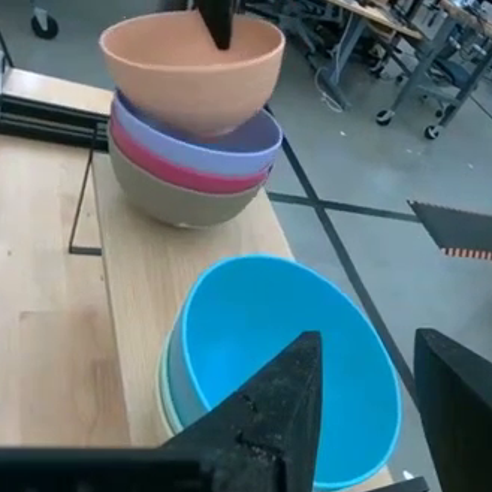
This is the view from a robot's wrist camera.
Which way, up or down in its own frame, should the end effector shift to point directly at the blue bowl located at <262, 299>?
Down
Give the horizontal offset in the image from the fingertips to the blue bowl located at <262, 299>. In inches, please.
Left 1.9 in
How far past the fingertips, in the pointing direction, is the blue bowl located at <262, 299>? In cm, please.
20.6 cm
